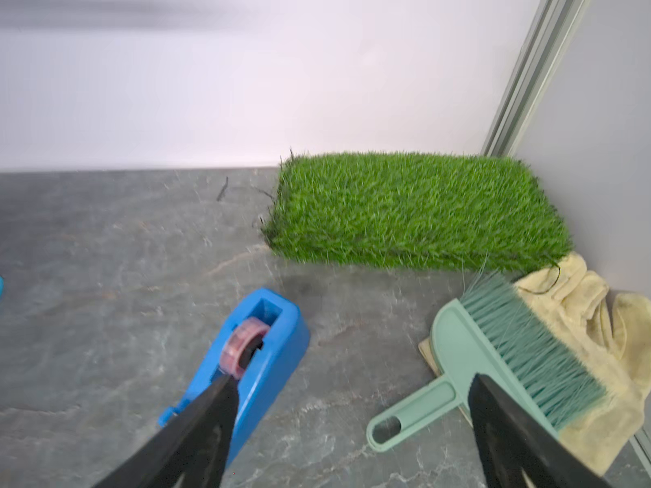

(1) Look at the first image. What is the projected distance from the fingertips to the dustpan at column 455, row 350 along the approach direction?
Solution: 118 mm
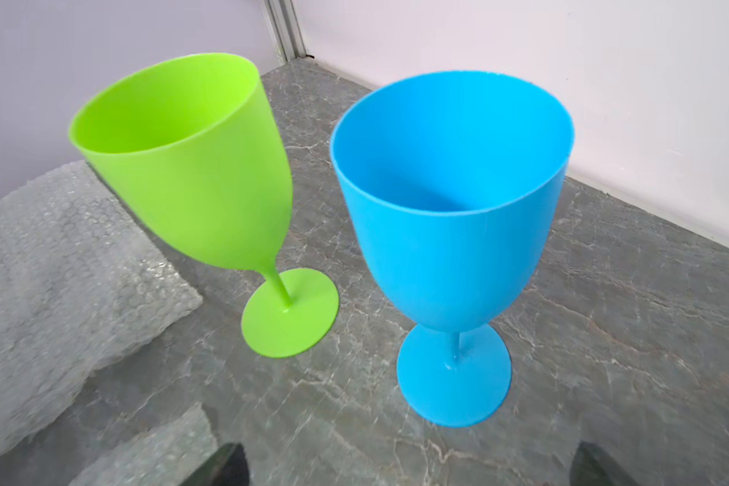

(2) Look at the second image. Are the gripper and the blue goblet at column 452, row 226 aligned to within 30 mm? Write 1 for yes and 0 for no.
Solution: 0
